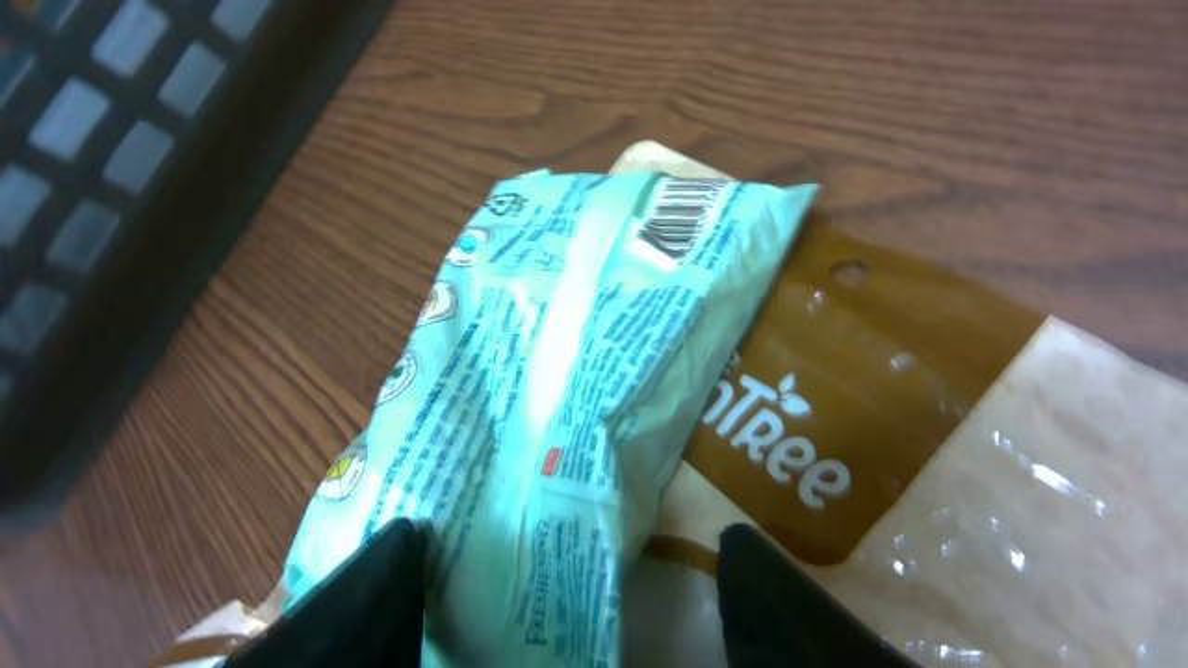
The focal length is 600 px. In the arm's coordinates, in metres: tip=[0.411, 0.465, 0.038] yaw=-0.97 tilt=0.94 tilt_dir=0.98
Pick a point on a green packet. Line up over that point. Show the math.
Green packet: at (607, 269)
Where the gripper would land: (587, 552)
Error right in the picture ≈ 0.002 m
Error up in the picture ≈ 0.054 m
Picture right, in the arm's axes = (cos(yaw), sin(yaw)) = (cos(-0.97), sin(-0.97)) = (0.565, -0.825)
Picture up, in the arm's axes = (-sin(yaw), cos(yaw)) = (0.825, 0.565)
Move = error right × picture right + error up × picture up = 0.002 × (0.565, -0.825) + 0.054 × (0.825, 0.565) = (0.046, 0.029) m
Target = tip + move = (0.411, 0.465) + (0.046, 0.029) = (0.457, 0.494) m
Distance to move = √(0.046² + 0.029²) = 0.054 m
Already lined up (within 0.02 m)? 0.054 ≥ 0.02, so no
